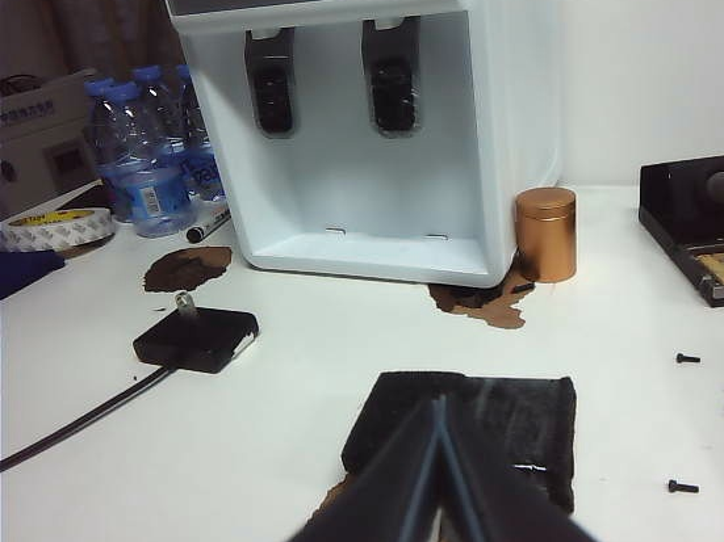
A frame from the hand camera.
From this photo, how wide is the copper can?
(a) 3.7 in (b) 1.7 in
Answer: b
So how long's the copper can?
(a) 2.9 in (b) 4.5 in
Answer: a
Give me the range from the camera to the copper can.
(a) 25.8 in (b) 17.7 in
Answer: b
